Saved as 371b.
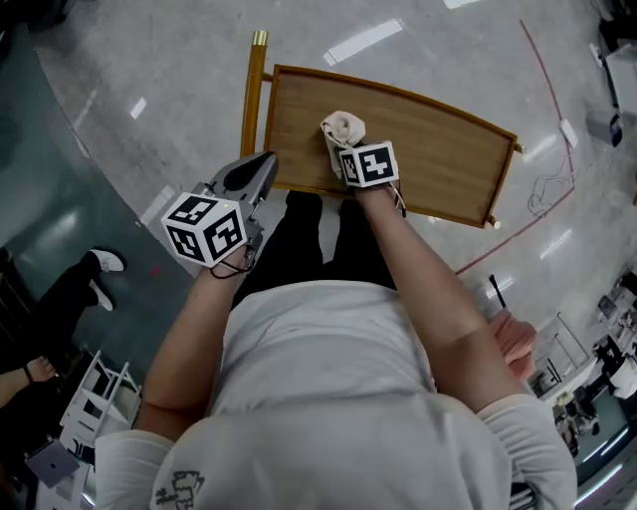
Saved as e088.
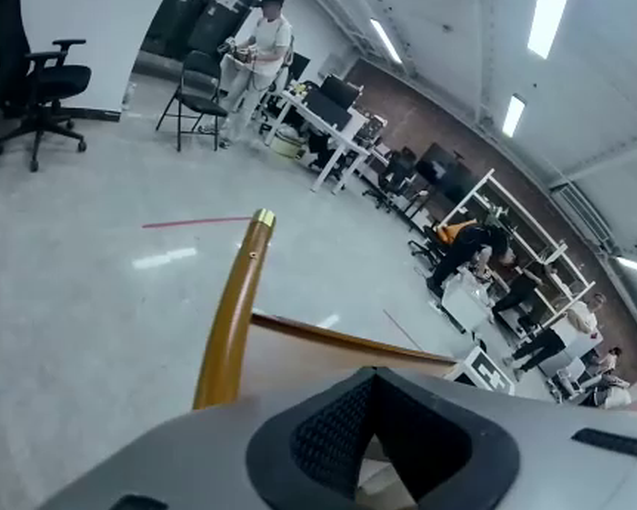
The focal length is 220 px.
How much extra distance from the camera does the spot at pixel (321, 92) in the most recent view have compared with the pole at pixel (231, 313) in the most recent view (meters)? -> Around 2.38 metres deeper.
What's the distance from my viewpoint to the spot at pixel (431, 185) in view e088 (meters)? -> Looks like 4.08 metres.
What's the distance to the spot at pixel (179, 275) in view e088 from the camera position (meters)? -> 1.06 metres or so.
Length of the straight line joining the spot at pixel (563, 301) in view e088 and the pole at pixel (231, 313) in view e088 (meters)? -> I get 5.29 metres.
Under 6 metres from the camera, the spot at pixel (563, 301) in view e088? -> Yes.
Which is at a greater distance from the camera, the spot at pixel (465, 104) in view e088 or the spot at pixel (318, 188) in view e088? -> I'd go with the spot at pixel (465, 104) in view e088.
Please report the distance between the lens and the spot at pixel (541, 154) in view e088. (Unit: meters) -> 2.46 metres from the camera.
